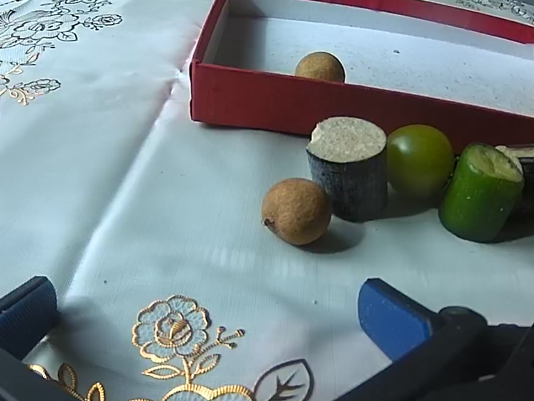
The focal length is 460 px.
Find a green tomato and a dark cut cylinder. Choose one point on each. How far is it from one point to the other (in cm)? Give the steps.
Green tomato: pixel (421, 153), depth ≈ 18.4 cm
Dark cut cylinder: pixel (345, 153), depth ≈ 17.6 cm
Offset across the image ≈ 3.8 cm
Depth offset = 18.4 - 17.6 = 0.8 cm
Distance = sqrt(offset across the image^2 + depth offset^2) = sqrt(3.8^2 + 0.8^2) = 3.9 cm
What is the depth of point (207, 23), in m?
0.269
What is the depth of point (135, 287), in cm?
15.7
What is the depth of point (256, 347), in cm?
13.6
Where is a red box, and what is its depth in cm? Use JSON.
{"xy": [465, 53], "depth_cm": 34.3}
